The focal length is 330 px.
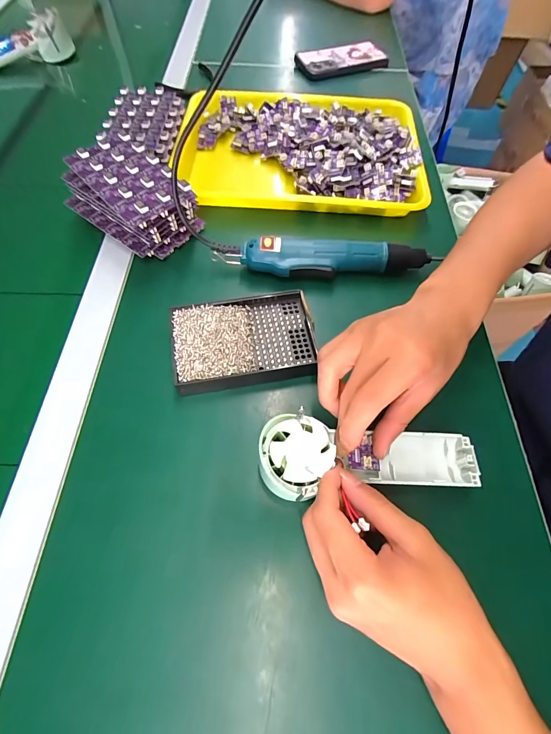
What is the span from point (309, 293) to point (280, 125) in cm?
26.8

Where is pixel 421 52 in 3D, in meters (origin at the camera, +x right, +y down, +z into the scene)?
(0.361, -0.774, 0.855)

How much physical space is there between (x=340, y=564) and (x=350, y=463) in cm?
8.3

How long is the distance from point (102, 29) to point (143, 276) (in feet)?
4.769

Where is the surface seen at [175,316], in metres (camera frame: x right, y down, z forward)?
(-0.100, -0.050, 0.333)

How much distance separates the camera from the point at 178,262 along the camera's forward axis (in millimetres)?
399

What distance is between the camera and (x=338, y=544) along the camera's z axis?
0.196 meters

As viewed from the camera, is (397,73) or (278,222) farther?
(397,73)

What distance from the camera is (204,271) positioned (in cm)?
40.6

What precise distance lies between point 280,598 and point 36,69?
36.51 inches

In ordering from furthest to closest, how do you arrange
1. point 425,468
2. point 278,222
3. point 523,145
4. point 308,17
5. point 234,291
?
1. point 523,145
2. point 308,17
3. point 278,222
4. point 234,291
5. point 425,468

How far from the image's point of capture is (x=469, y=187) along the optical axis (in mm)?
969

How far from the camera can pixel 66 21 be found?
3.801 ft

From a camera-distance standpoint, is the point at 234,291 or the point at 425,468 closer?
the point at 425,468

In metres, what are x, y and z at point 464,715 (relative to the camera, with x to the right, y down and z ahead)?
(0.105, 0.195, 0.180)

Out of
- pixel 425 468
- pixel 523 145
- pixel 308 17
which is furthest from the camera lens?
pixel 523 145

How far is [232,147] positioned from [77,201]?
0.229 metres

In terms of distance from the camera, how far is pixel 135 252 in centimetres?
37.8

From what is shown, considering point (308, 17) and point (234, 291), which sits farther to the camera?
point (308, 17)

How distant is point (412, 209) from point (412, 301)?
19.8 cm

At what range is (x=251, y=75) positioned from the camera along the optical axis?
2.030ft

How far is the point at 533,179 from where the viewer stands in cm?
31.3

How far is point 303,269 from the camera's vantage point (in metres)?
0.369
